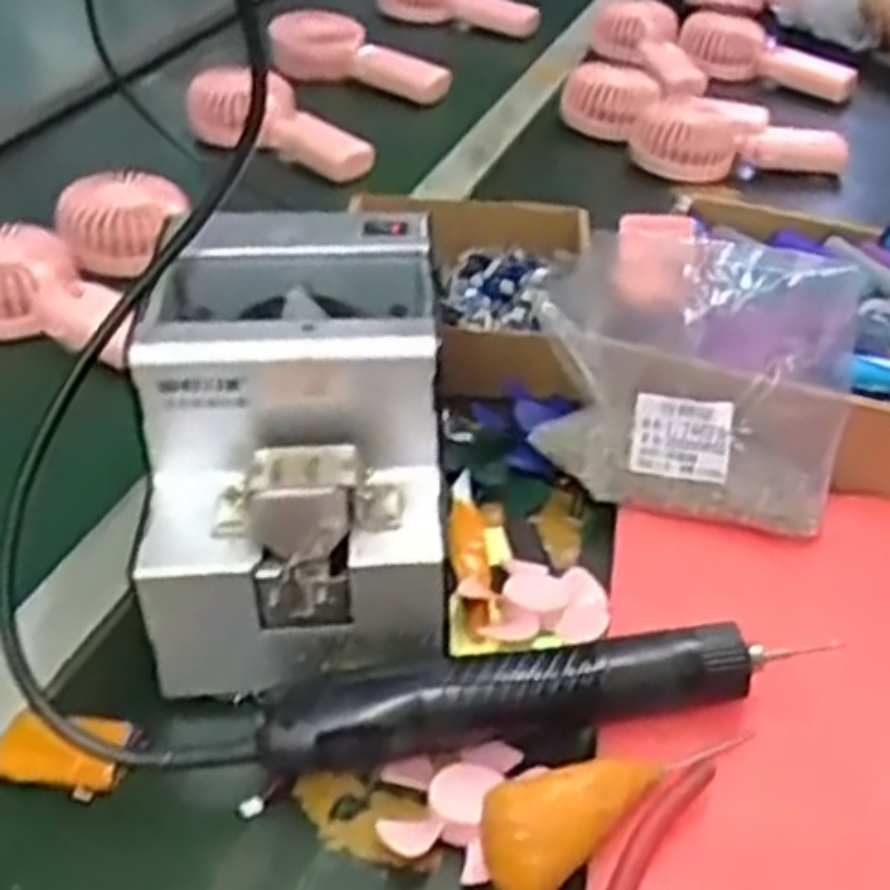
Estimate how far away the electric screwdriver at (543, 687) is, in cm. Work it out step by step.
Opposite edges: (262, 720), (832, 647)
Real size across the view ≈ 24.2 cm
Size in the image = √((832 − 262)² + (720 − 647)²) = 575 px
Focal length ≈ 1160 px
Distance from the camera = focal length × real size ÷ size in the image = 1160 × 24.2 ÷ 575 = 48.8 cm
